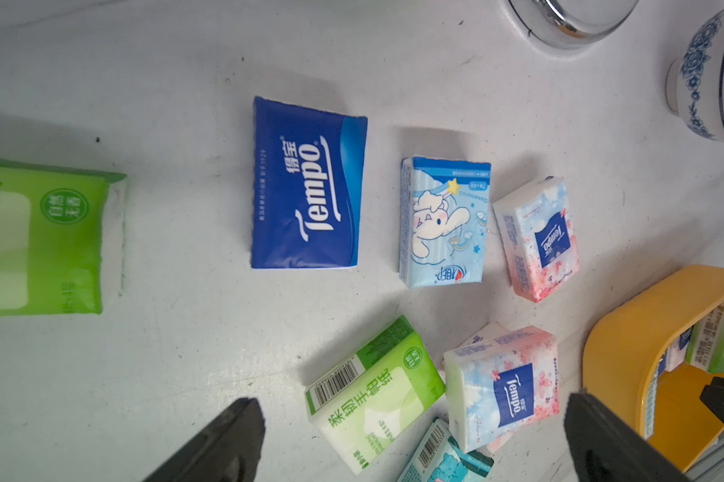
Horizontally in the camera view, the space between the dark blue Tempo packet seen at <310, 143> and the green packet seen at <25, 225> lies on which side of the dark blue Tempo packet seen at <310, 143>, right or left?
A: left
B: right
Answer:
A: left
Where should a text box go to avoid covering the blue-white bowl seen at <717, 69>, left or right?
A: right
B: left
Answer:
B: left
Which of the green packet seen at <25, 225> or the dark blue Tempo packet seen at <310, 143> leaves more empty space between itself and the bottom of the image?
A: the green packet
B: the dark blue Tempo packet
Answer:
B: the dark blue Tempo packet
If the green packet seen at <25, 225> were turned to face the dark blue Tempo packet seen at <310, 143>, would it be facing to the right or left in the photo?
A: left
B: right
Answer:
B: right
